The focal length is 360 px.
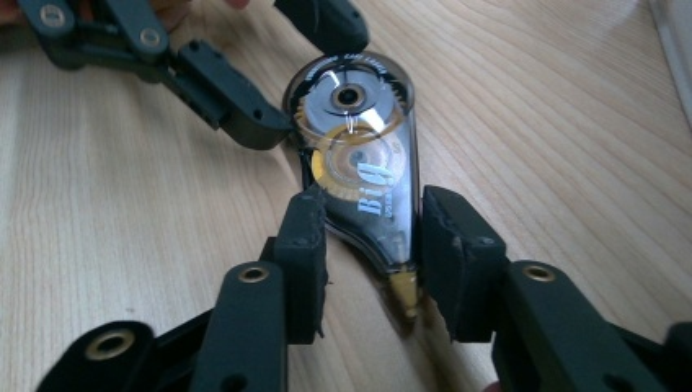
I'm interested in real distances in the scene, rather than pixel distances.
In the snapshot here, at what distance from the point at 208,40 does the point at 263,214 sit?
0.113 m

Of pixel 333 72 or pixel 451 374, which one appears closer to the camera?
pixel 451 374

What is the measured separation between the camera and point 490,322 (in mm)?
71

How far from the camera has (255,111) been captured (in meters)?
0.116

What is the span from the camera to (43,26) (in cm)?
9.3

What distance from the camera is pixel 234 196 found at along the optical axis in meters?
0.129

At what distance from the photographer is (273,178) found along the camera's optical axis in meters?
0.132

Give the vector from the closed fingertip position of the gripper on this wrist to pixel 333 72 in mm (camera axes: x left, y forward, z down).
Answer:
(13, 14, -50)

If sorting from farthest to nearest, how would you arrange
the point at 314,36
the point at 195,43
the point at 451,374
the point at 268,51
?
the point at 268,51
the point at 314,36
the point at 195,43
the point at 451,374

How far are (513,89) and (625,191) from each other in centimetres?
5.7

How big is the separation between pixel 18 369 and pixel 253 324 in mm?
101

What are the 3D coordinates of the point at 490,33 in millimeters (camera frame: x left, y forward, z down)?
(-68, 165, -76)

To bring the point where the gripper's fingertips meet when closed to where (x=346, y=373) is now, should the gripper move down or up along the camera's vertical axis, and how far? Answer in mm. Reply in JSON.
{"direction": "down", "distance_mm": 41}

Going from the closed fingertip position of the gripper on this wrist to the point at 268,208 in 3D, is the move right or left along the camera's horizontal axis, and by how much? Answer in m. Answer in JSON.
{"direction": "left", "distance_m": 0.036}

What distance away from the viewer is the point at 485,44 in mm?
161

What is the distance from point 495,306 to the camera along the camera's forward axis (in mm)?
70

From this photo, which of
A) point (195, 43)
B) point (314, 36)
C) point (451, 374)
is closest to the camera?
point (451, 374)

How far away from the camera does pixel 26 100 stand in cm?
17.2

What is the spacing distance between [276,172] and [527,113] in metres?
0.099

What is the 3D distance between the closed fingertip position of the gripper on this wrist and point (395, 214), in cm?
2.0

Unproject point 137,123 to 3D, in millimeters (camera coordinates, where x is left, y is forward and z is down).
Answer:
(91, 155, -32)

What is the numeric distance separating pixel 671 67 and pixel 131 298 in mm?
217

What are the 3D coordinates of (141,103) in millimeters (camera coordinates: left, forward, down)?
(94, 162, -42)

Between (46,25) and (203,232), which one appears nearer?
(46,25)

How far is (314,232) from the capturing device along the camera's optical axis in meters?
0.073

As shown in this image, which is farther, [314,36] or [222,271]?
[314,36]

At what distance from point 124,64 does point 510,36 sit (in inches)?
6.17
